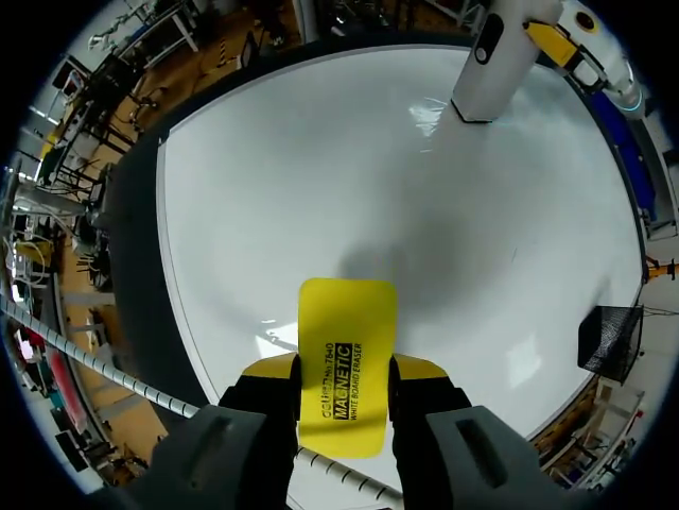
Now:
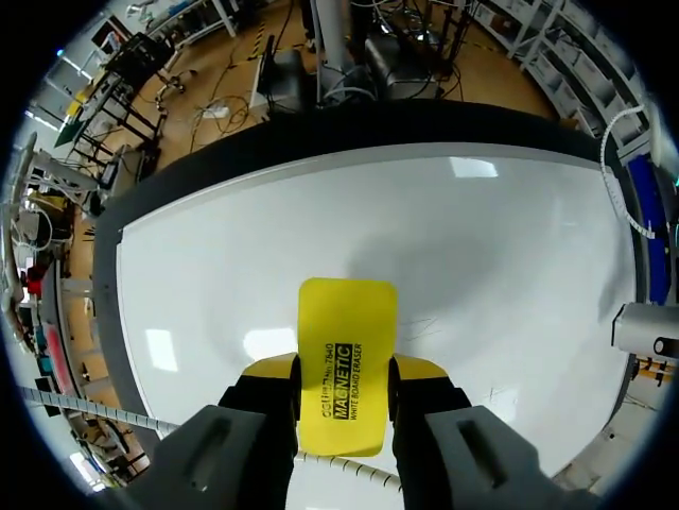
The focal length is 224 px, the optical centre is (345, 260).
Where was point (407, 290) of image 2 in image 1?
[452, 96]
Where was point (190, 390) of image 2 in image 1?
[271, 224]
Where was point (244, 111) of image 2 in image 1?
hidden
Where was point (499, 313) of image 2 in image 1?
[511, 115]
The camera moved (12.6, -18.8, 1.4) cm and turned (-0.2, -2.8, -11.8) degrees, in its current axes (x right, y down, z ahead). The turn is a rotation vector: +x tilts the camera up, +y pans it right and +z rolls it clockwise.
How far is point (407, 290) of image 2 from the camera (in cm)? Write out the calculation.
In image 1: (452, 96)
Lens distortion: too large to triangulate
Depth ≈ 16.8 cm
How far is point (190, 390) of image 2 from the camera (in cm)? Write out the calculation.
In image 1: (271, 224)
Lens distortion: too large to triangulate
Depth ≈ 17.4 cm
